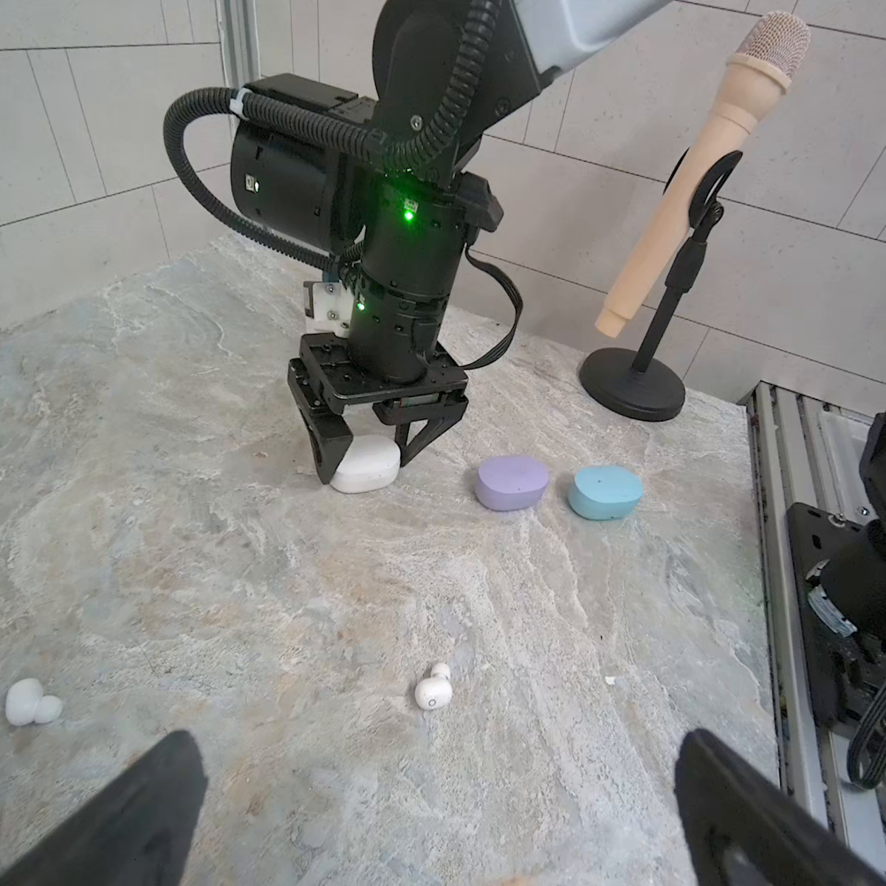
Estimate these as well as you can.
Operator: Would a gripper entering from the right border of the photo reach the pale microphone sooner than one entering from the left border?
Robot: yes
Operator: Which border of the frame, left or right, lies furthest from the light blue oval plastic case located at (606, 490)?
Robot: left
